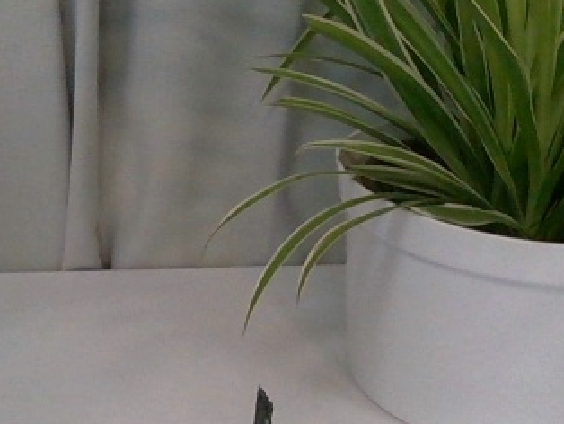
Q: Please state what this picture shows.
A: The picture shows a plant with long, narrow green leaves in a white pot, standing on a pale surface in front of a light-coloured curtain.
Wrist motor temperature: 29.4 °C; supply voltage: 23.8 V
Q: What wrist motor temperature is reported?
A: 29.4 °C
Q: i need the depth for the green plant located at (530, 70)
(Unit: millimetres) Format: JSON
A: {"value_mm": 329}
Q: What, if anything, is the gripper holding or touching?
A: Nothing visible.
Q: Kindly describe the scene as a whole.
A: A white pot containing a plant with long, arching, pale-edged green leaves occupies the right side of the view. It stands on a plain, light-coloured surface, with pale draped fabric behind it. A small, dark, pointed object protrudes from the bottom edge of the image.
